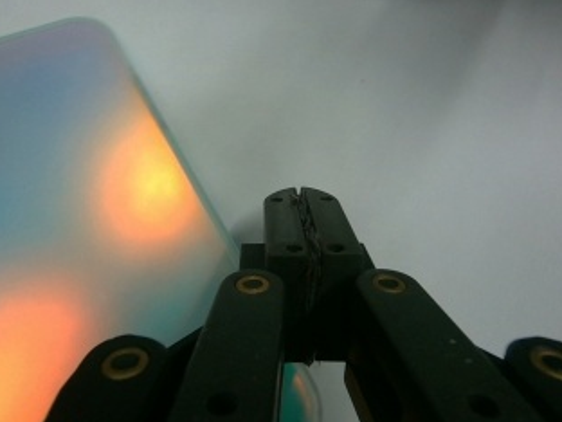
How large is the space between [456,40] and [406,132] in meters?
0.056

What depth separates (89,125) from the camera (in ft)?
0.397

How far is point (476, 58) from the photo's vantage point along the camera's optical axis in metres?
0.158

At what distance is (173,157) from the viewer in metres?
0.120

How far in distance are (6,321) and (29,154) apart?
0.163 ft

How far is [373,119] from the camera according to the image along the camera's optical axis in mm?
137

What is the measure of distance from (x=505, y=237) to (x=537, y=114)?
0.056 meters

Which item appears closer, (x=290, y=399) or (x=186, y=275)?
(x=290, y=399)

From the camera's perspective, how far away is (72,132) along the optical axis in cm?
11.9

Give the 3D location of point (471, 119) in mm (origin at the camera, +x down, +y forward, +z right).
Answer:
(-33, 143, 68)

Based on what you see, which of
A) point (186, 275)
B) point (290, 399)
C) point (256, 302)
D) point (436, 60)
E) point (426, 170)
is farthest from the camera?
point (436, 60)

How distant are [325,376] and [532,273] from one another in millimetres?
75

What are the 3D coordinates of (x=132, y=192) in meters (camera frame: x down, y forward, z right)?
(-0.006, 0.113, -0.044)

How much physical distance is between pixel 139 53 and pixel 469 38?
0.427 feet

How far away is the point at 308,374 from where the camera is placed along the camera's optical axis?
8.8 centimetres

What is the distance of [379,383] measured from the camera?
6.4cm

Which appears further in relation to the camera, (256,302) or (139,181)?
(139,181)

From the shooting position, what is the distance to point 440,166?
13.3cm

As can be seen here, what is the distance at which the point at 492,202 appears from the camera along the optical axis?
0.129m

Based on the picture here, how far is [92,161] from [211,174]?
0.036m

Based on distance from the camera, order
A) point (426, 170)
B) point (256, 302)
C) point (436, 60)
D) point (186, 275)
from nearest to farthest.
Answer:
point (256, 302), point (186, 275), point (426, 170), point (436, 60)

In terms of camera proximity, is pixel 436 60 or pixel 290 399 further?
pixel 436 60

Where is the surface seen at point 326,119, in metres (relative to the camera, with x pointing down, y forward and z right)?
(-0.031, 0.134, 0.015)
